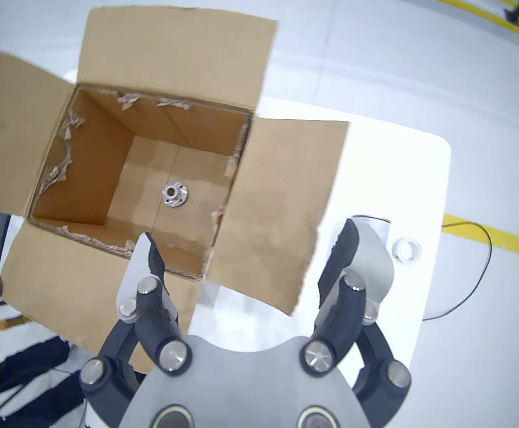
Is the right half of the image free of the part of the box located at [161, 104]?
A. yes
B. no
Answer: A
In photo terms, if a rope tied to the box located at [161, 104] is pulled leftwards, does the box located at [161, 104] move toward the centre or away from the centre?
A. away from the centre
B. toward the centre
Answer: A
